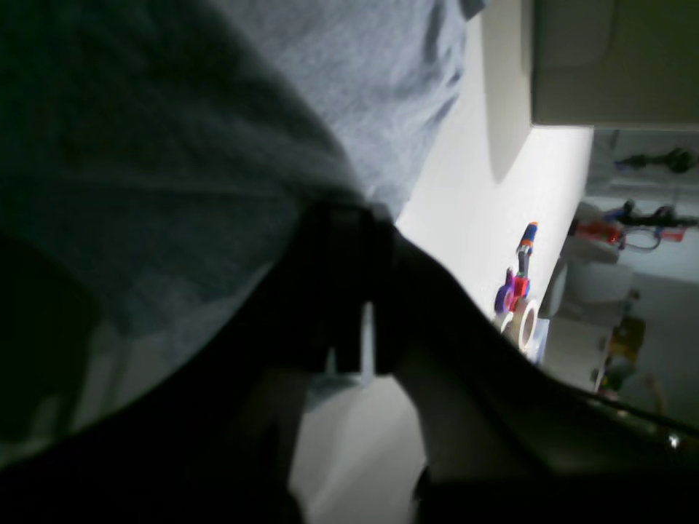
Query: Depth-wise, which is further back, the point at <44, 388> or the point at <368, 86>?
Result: the point at <368, 86>
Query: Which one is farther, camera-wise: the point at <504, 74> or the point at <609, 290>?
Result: the point at <609, 290>
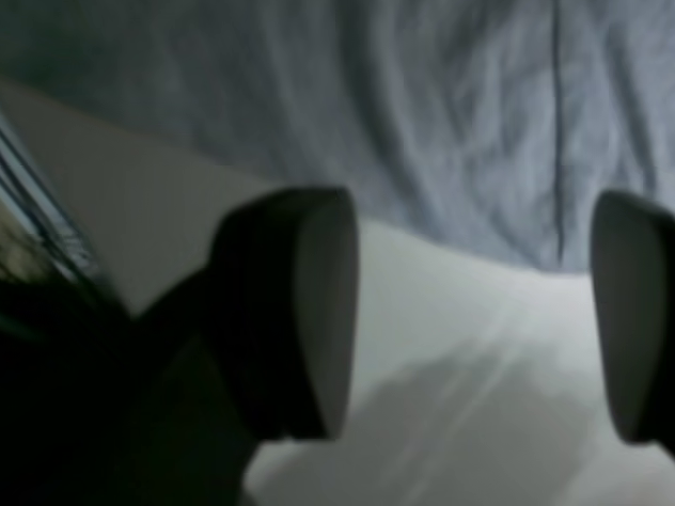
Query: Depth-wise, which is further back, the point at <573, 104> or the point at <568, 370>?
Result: the point at <568, 370>
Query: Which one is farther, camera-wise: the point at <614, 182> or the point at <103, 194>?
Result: the point at <614, 182>
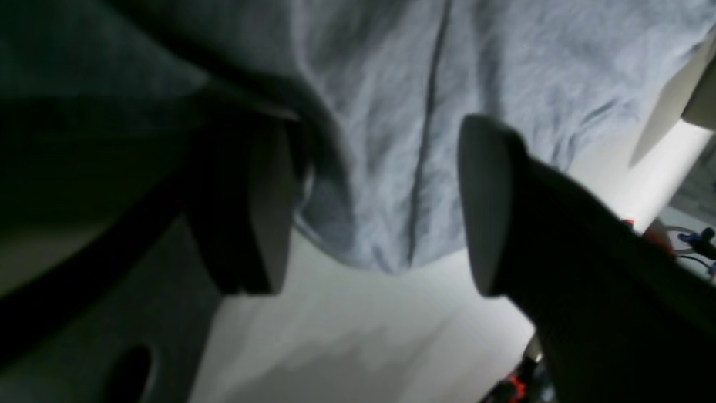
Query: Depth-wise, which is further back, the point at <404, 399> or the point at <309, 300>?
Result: the point at <404, 399>
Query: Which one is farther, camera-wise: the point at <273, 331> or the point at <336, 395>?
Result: the point at <336, 395>
